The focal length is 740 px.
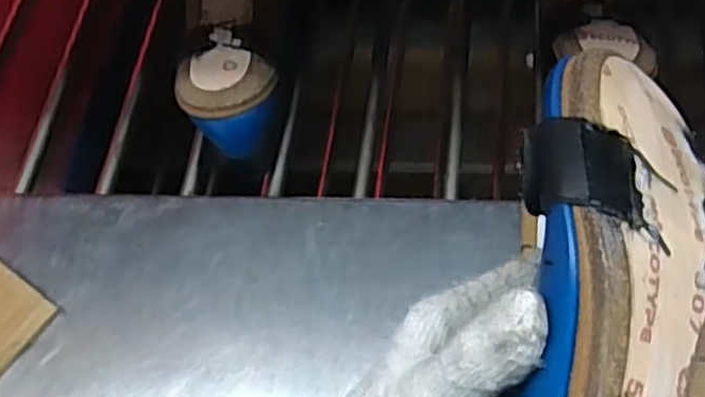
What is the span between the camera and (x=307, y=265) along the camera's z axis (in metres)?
0.459

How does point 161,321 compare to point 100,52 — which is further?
point 100,52

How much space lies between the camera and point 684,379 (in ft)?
0.757

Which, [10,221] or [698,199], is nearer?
[698,199]

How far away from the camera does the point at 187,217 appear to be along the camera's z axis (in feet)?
1.614

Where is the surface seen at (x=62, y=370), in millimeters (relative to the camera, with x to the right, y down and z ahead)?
(-166, 100, 454)

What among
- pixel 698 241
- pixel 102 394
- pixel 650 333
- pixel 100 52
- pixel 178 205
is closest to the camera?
pixel 650 333

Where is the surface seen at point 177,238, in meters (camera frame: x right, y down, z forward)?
(-0.108, 0.026, 0.485)

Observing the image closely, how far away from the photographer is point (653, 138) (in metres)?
0.251

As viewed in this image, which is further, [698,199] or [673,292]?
[698,199]

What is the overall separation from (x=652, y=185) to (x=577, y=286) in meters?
0.048

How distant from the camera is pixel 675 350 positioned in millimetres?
226

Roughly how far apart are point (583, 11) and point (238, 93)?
0.239m

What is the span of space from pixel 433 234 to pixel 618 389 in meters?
0.249

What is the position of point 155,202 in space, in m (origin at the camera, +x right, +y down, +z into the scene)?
(-0.125, 0.003, 0.503)

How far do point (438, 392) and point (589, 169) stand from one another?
0.087 meters

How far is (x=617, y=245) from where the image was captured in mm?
214

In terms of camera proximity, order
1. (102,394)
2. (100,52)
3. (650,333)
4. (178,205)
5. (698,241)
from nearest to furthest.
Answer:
(650,333) < (698,241) < (102,394) < (178,205) < (100,52)

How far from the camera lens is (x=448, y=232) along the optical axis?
45.3cm

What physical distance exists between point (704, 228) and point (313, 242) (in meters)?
0.264

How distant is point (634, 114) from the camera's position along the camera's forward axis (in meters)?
0.253

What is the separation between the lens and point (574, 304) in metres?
0.214

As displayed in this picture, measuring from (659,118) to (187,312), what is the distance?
0.303 m
